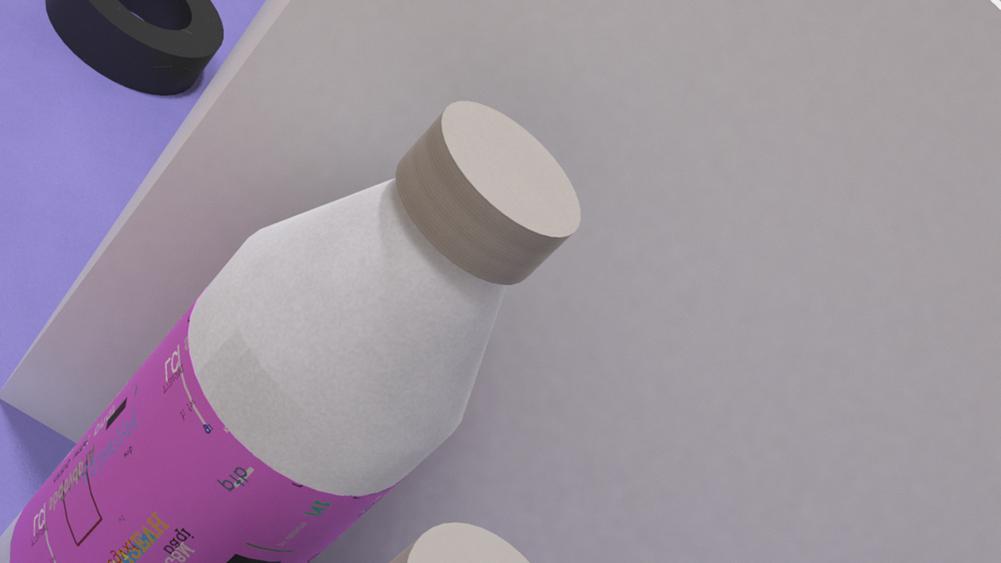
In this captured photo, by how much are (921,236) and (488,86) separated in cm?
9.3

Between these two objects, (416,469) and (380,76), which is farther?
(416,469)

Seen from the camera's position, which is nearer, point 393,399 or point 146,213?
point 393,399

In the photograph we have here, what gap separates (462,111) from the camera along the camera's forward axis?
0.206 m

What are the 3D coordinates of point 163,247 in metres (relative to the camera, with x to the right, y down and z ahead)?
(-0.074, -0.007, 0.269)

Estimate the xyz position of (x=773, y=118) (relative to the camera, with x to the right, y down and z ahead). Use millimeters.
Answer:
(53, -32, 236)

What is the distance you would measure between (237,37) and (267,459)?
0.298 m

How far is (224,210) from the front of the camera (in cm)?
26.2

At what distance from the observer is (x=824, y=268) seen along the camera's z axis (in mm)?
255

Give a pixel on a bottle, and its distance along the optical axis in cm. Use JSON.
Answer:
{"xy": [312, 364], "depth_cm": 20.5}

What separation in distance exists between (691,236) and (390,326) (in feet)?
0.257

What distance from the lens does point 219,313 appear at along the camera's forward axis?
21.4 centimetres

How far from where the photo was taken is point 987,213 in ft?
0.798

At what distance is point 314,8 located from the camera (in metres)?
0.233

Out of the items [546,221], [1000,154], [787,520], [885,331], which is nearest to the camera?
[546,221]

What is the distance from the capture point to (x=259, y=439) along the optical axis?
0.694 ft

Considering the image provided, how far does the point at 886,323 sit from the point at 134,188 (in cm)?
23.4

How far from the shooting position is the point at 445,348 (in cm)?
20.9
